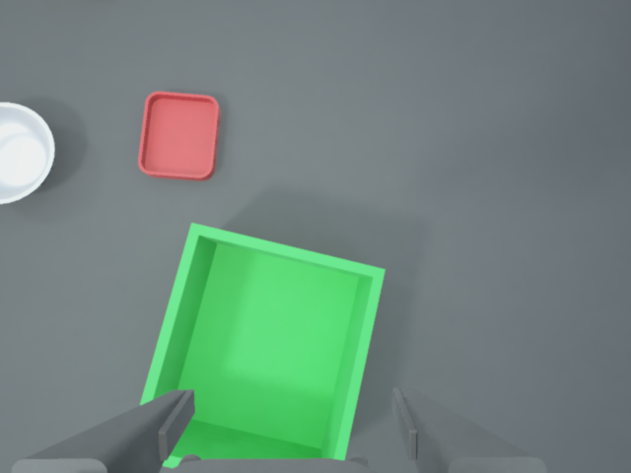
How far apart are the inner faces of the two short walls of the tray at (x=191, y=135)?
7 centimetres

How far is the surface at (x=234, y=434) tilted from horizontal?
89 degrees

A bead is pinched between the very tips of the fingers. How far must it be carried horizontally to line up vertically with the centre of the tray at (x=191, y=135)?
19 centimetres

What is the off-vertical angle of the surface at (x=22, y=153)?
90 degrees

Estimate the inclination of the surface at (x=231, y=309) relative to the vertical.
90 degrees

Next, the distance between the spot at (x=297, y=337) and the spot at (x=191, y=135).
19 centimetres

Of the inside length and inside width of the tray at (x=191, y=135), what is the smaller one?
6 centimetres

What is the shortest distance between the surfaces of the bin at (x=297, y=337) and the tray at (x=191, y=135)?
5 centimetres

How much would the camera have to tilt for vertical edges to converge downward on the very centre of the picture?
7 degrees

